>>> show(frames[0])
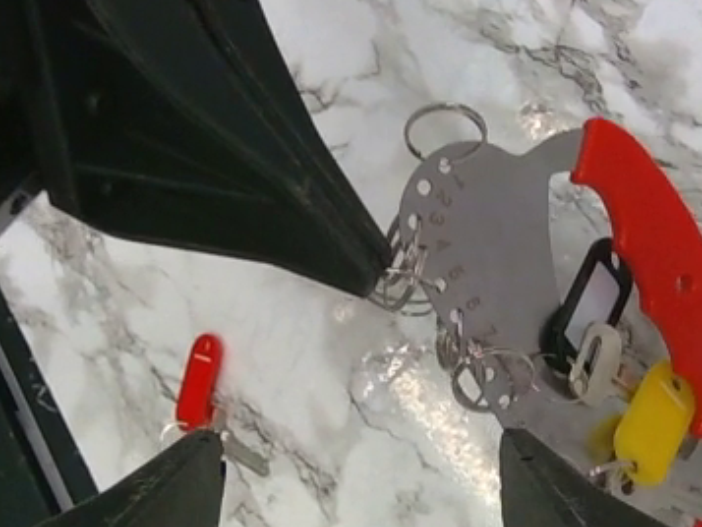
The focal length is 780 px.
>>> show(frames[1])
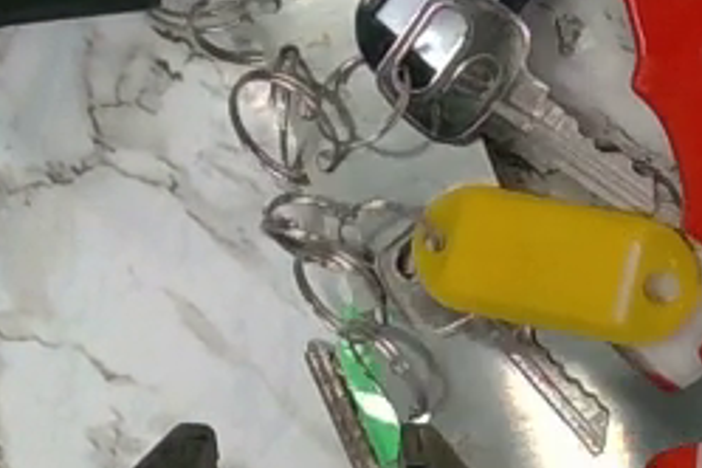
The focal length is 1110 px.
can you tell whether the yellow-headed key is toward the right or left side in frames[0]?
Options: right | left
right

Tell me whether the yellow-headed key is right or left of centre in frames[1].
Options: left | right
right

